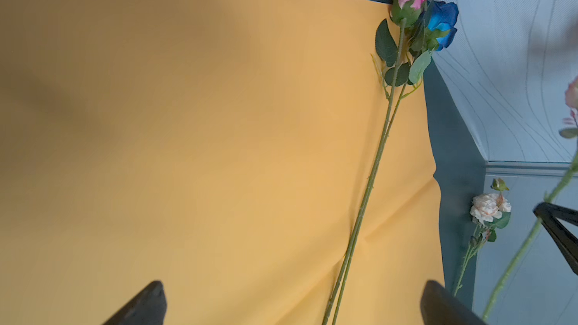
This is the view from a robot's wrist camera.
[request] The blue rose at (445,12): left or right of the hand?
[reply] My answer: right.
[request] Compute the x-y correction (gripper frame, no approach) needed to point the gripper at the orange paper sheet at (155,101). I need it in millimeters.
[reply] Go 90 millimeters left and 38 millimeters up.
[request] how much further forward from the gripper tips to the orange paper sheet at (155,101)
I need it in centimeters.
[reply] Approximately 10.7 centimeters.
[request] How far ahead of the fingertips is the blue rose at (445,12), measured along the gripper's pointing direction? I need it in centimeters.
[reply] About 34.4 centimeters along the axis.
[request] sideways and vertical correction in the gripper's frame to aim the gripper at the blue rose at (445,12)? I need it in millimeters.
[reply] Go 217 millimeters right and 87 millimeters up.
